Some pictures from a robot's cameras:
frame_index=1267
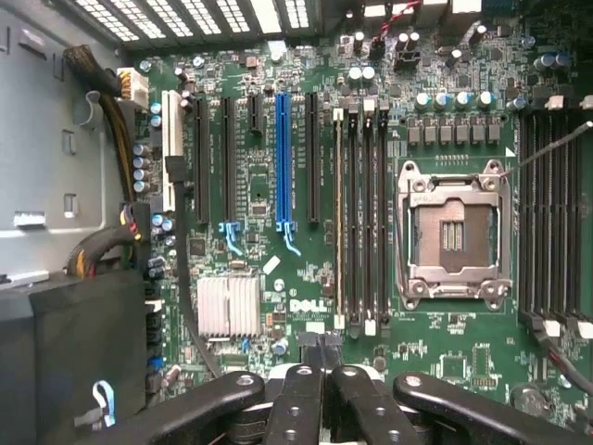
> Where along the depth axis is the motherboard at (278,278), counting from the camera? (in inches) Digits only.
10
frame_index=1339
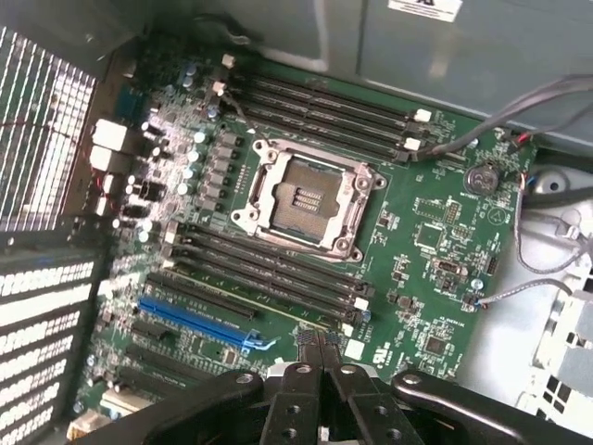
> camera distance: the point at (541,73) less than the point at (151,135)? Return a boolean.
true
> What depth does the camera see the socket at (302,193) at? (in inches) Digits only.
11
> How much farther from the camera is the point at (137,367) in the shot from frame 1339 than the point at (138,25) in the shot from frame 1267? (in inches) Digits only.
2
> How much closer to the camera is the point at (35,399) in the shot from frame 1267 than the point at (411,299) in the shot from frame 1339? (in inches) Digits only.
4
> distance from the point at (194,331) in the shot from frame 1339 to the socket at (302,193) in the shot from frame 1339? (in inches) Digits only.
5
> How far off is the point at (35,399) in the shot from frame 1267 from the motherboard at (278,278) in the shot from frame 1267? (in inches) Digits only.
6
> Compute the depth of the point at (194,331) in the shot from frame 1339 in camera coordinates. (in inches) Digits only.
11
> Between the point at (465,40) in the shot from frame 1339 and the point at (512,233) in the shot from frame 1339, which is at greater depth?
point at (512,233) in the shot from frame 1339
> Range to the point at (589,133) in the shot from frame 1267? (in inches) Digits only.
9
